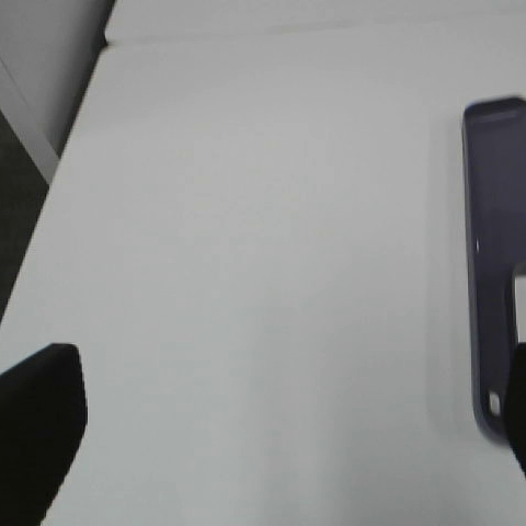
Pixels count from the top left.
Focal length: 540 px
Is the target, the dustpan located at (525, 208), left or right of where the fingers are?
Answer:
right
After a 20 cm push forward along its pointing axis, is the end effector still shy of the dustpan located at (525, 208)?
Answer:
Yes
